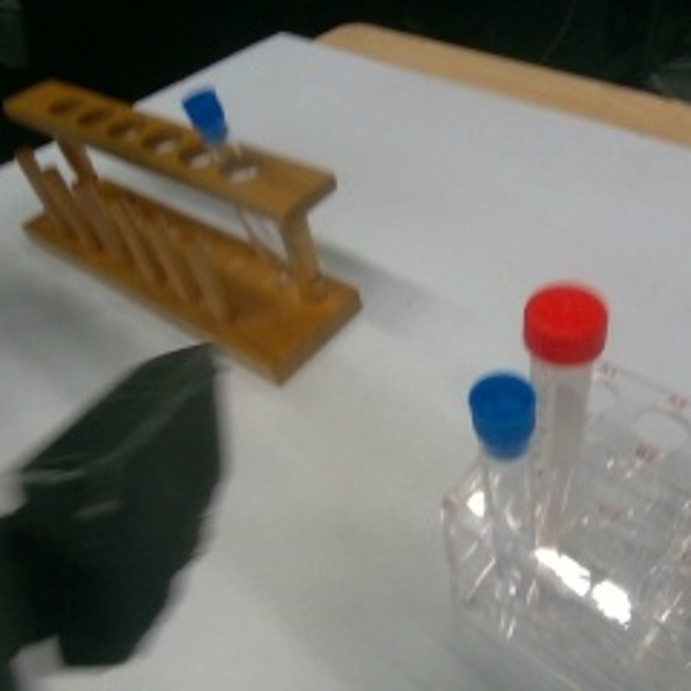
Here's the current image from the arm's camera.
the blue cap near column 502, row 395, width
0.6in.

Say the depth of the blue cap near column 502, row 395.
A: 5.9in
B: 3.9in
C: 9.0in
A: 5.9in

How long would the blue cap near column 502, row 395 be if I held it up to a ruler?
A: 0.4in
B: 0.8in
B: 0.8in

